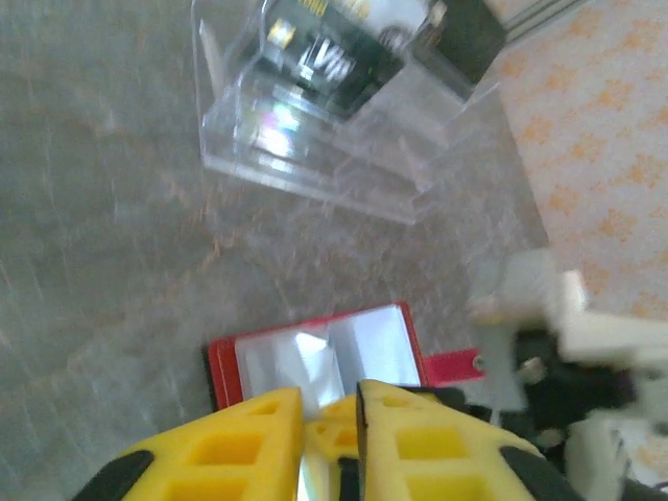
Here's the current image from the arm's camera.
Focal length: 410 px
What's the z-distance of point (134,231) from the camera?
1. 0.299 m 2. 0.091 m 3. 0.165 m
3
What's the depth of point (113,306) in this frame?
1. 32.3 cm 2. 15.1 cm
2
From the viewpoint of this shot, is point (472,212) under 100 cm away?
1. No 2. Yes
2
